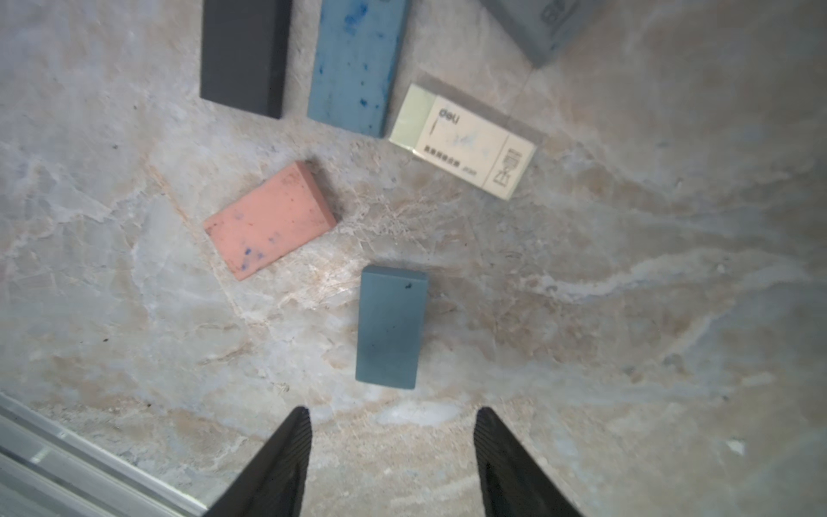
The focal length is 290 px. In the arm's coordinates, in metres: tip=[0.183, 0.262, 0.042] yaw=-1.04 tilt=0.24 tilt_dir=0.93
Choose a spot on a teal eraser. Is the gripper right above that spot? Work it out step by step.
Teal eraser: pixel (389, 326)
Going straight down, the gripper lands at: (402, 380)
Gap right in the picture ≈ -0.005 m
Gap up in the picture ≈ 0.021 m
Picture right, in the arm's axes = (cos(yaw), sin(yaw)) = (cos(-1.04), sin(-1.04)) = (0.506, -0.862)
Picture up, in the arm's axes = (-sin(yaw), cos(yaw)) = (0.862, 0.506)
Move = gap right * picture right + gap up * picture up = -0.005 * (0.506, -0.862) + 0.021 * (0.862, 0.506) = (0.016, 0.015) m
New position = tip + move = (0.183, 0.262) + (0.016, 0.015) = (0.199, 0.277) m
Length of the move = sqrt(0.016^2 + 0.015^2) = 0.022 m
Lined up (within 0.02 m)? 0.022 >= 0.02, so no
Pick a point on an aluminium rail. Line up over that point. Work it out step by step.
Aluminium rail: pixel (67, 451)
Going straight down, the gripper lands at: (402, 380)
Gap right in the picture ≈ -0.191 m
Gap up in the picture ≈ -0.069 m
Picture right, in the arm's axes = (cos(yaw), sin(yaw)) = (cos(-1.04), sin(-1.04)) = (0.506, -0.862)
Picture up, in the arm's axes = (-sin(yaw), cos(yaw)) = (0.862, 0.506)
Move = gap right * picture right + gap up * picture up = -0.191 * (0.506, -0.862) + (-0.069) * (0.862, 0.506) = (-0.156, 0.130) m
New position = tip + move = (0.183, 0.262) + (-0.156, 0.130) = (0.027, 0.392) m
Length of the move = sqrt((-0.156)^2 + 0.130^2) = 0.203 m
Lined up already (within 0.02 m)? 0.203 >= 0.02, so no
